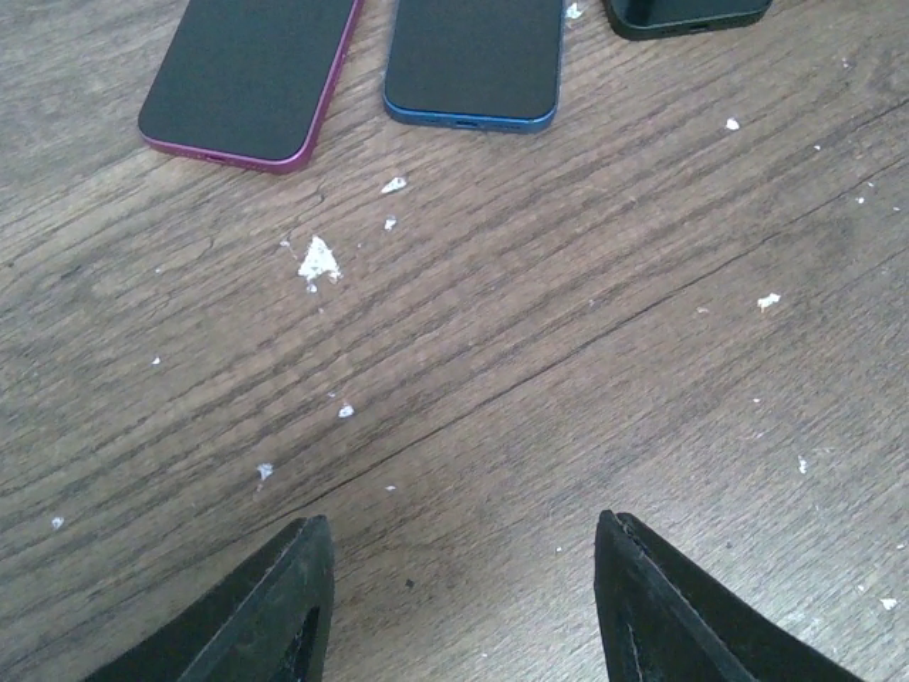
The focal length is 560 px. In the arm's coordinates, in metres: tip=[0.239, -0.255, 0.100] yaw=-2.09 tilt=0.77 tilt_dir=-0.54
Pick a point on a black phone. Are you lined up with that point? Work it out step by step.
Black phone: pixel (629, 22)
Spot straight below the gripper: (460, 543)
Gap right in the picture: about 0.074 m
Gap up in the picture: about 0.208 m
Picture right, in the arm's axes = (cos(yaw), sin(yaw)) = (cos(-2.09), sin(-2.09)) = (-0.496, -0.868)
Picture up, in the arm's axes = (-sin(yaw), cos(yaw)) = (0.868, -0.496)
Move = gap right * picture right + gap up * picture up = 0.074 * (-0.496, -0.868) + 0.208 * (0.868, -0.496) = (0.144, -0.167) m
Target = tip + move = (0.239, -0.255) + (0.144, -0.167) = (0.383, -0.422) m
Distance to move = sqrt(0.144^2 + (-0.167)^2) = 0.221 m
Lined up (within 0.02 m)? 0.221 >= 0.02, so no
